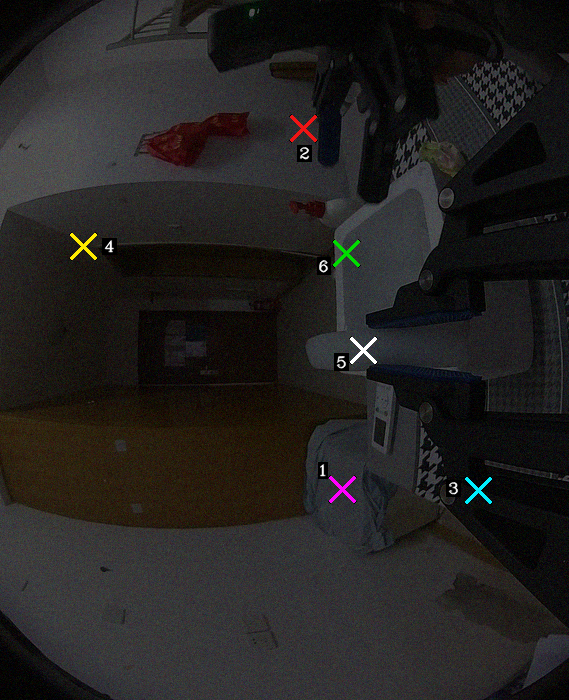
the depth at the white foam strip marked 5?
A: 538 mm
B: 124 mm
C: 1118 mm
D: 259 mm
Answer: B
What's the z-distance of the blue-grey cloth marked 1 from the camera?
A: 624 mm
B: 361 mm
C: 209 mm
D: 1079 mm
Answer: D
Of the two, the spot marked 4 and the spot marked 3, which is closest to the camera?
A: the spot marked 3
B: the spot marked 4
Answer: A
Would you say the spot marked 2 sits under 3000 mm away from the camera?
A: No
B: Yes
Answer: B
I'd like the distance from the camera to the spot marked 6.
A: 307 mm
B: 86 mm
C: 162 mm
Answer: A
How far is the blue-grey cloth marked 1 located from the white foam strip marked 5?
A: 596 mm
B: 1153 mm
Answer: B
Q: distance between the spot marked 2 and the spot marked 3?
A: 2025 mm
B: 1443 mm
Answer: A
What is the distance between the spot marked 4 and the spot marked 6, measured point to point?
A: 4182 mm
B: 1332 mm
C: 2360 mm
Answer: C
